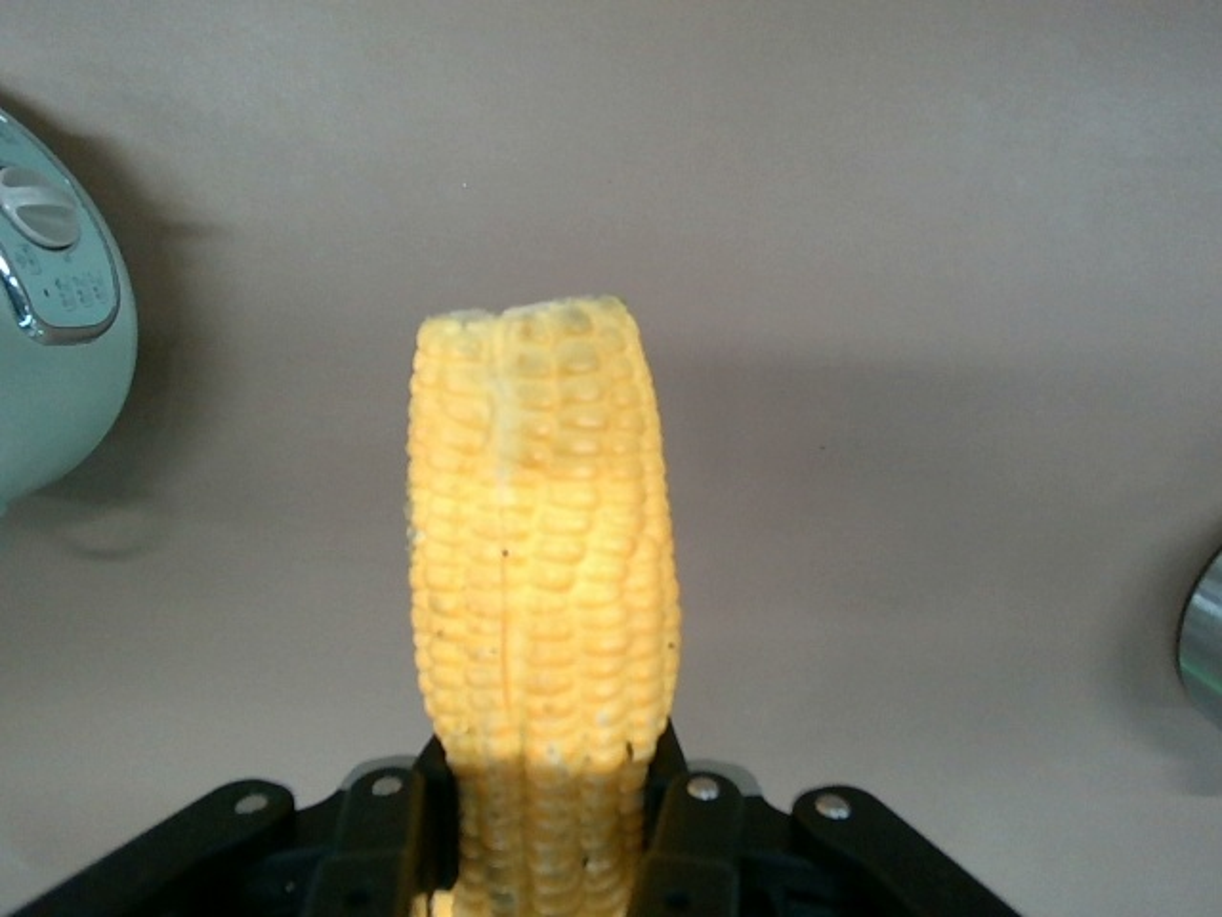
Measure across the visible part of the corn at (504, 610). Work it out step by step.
Actual size ≈ 4.3 cm
Edge pixels: (412, 615), (675, 603)
Size in the image = √((675 − 412)² + (615 − 603)²) = 263 px
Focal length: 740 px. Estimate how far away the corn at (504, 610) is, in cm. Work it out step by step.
Distance = focal length × actual size / size in the image = 740 × 4.3 / 263 = 12.1 cm
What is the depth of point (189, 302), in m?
0.453
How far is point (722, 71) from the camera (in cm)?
42.5
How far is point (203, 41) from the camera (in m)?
0.408
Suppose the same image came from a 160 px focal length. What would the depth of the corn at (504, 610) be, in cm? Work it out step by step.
Distance = focal length × actual size / size in the image = 160 × 4.3 / 263 = 2.6 cm
